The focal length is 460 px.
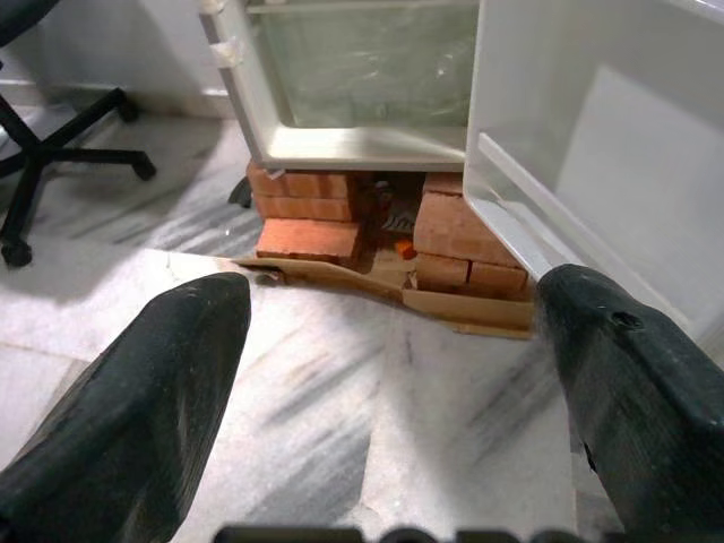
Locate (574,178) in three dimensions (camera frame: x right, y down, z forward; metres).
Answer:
(0.246, -0.113, 0.545)

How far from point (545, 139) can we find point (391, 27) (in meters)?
0.320

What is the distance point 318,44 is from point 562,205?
1.548 ft

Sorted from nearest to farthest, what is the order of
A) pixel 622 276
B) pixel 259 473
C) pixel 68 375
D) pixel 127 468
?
pixel 127 468, pixel 622 276, pixel 259 473, pixel 68 375

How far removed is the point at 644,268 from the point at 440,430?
0.437 m

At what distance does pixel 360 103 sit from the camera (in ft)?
2.739

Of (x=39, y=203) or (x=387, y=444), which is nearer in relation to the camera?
(x=387, y=444)

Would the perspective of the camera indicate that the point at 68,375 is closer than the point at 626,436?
No

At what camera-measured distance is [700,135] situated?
0.377 m

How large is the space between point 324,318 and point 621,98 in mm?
630

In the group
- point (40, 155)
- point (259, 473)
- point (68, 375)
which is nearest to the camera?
point (259, 473)

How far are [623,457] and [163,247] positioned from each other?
1139mm

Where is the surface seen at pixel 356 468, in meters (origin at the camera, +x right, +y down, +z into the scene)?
(-0.014, 0.316, 0.753)

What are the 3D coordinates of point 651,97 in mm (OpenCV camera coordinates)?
(256, -158, 412)

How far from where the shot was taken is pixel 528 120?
0.545 metres

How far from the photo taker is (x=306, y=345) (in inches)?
34.95

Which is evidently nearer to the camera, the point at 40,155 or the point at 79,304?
the point at 79,304

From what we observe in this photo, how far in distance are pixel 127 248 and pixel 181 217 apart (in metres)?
0.143

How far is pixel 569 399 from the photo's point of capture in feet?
0.288

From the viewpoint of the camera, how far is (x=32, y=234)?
1159 mm

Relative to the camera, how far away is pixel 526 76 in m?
0.504

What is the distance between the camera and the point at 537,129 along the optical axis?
0.550 metres

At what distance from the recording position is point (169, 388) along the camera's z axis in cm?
6.2
